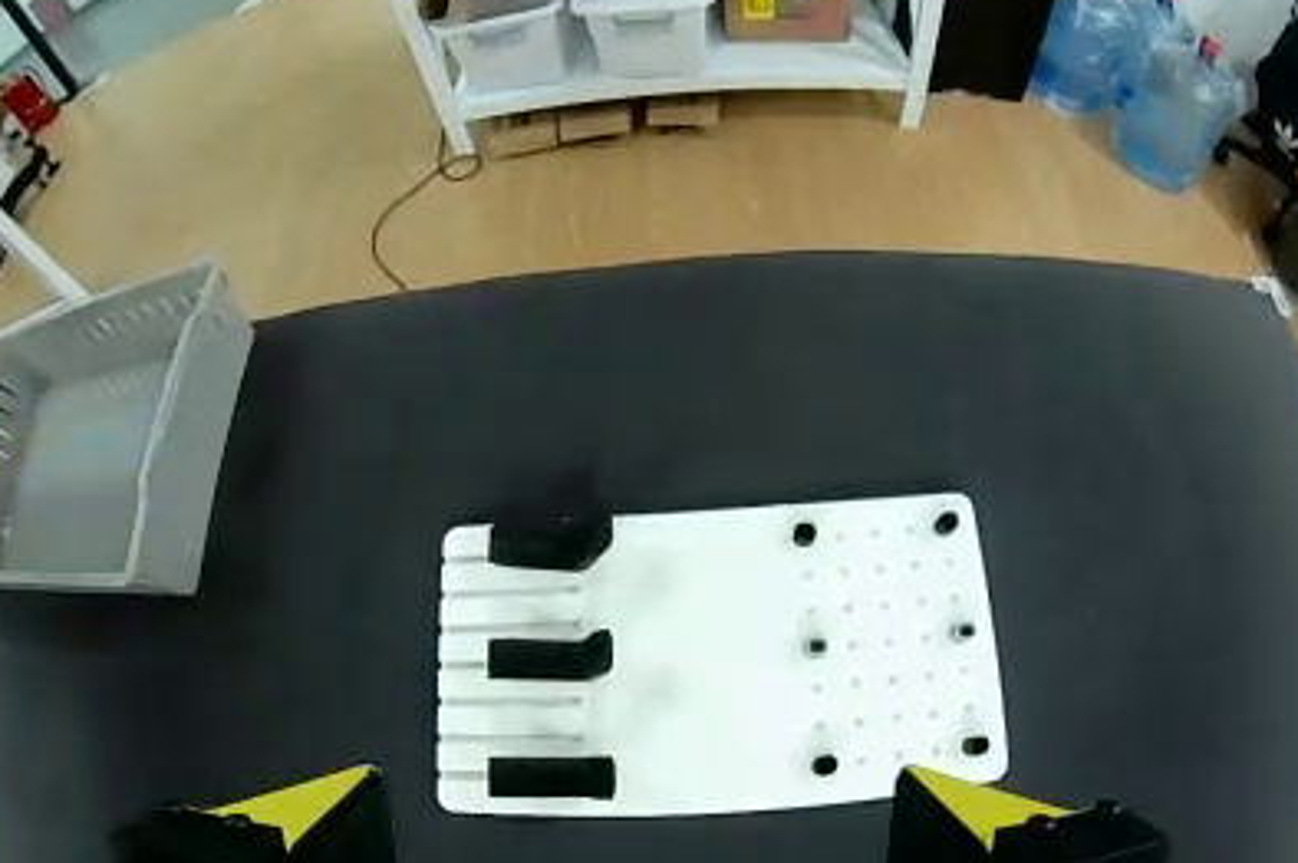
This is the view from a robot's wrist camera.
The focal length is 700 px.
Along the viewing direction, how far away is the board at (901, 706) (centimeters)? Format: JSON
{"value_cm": 33.1}
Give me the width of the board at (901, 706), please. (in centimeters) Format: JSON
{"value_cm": 15.8}
